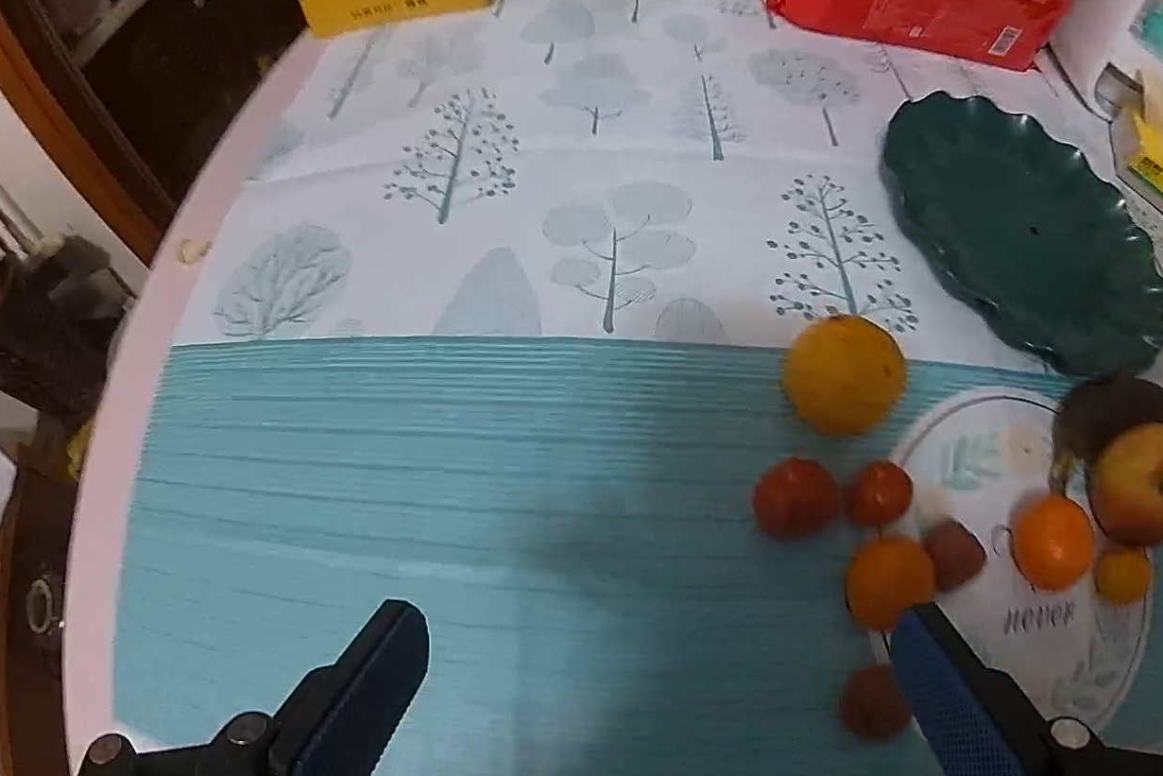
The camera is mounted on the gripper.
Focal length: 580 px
Scanning the photo from its left edge to its right, does the centre come after or before the red tomato @ (795, 498)?
before
Suppose the image were accidentally flipped top-to-bottom. On which side of centre would the green scalloped dish @ (1004, 208) then be, left or right?
right
